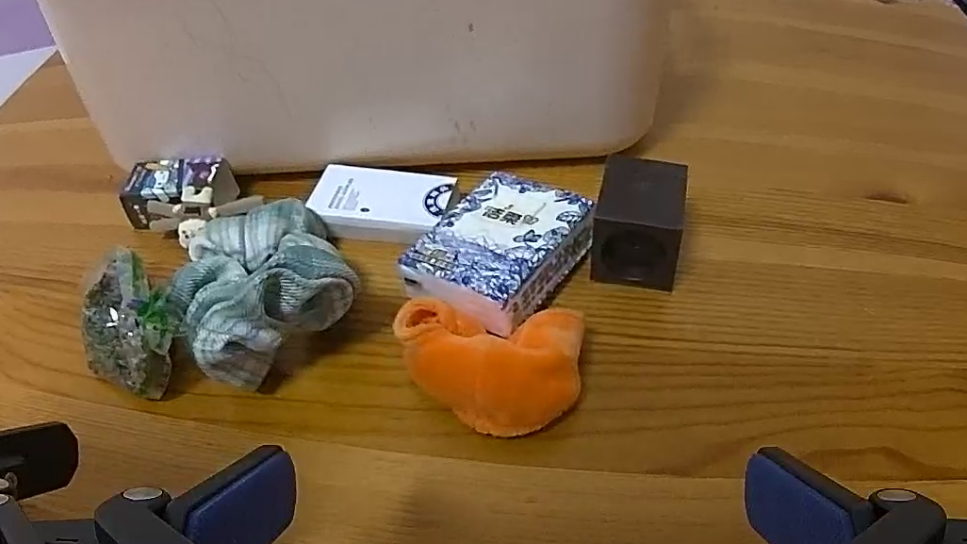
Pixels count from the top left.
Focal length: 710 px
Centered and lined up on top of the beige bin at pixel x=384, y=24, would the black cube at pixel x=639, y=238 extend past both ends of it? no
If a gripper can open just wide enough to grasp the beige bin at pixel x=384, y=24, can it open wide enough to grasp the black cube at pixel x=639, y=238? yes
